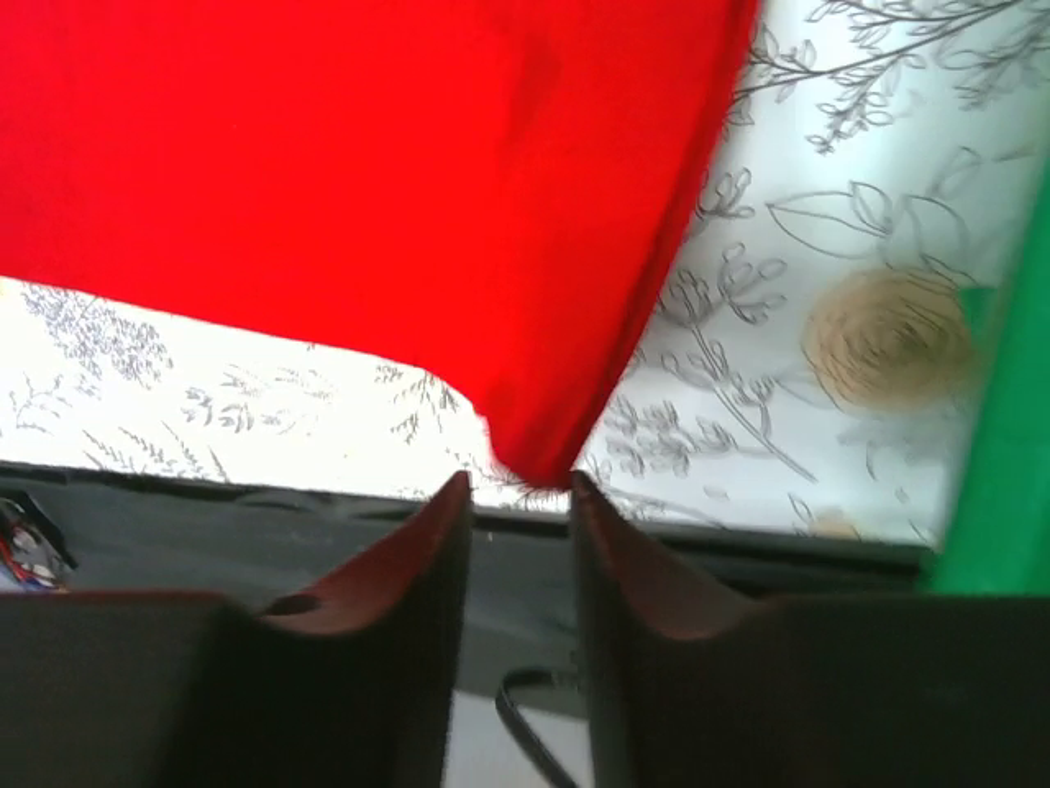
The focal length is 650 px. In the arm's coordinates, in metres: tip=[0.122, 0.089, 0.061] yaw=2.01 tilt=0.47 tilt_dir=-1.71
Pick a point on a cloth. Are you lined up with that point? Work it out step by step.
Cloth: at (447, 187)
Spot straight below the gripper: (586, 378)
Offset right in the picture ≈ -0.042 m
Offset up in the picture ≈ 0.049 m
Picture right, in the arm's axes = (cos(yaw), sin(yaw)) = (cos(2.01), sin(2.01)) = (-0.425, 0.905)
Picture up, in the arm's axes = (-sin(yaw), cos(yaw)) = (-0.905, -0.425)
Move = offset right × picture right + offset up × picture up = -0.042 × (-0.425, 0.905) + 0.049 × (-0.905, -0.425) = (-0.026, -0.059) m
Target = tip + move = (0.122, 0.089) + (-0.026, -0.059) = (0.096, 0.030) m
Length of the move = √((-0.026)² + (-0.059)²) = 0.064 m
Lined up (within 0.02 m)? 0.064 ≥ 0.02, so no
